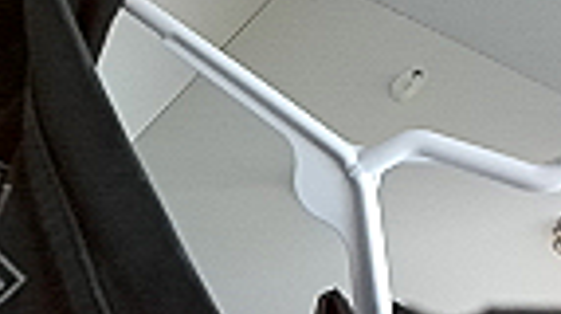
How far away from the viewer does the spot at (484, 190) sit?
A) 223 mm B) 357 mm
B)

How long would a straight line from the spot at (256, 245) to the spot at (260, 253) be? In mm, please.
10 mm.

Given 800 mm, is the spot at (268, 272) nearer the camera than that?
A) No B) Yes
B)

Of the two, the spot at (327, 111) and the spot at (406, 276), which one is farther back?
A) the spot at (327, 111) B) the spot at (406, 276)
A)

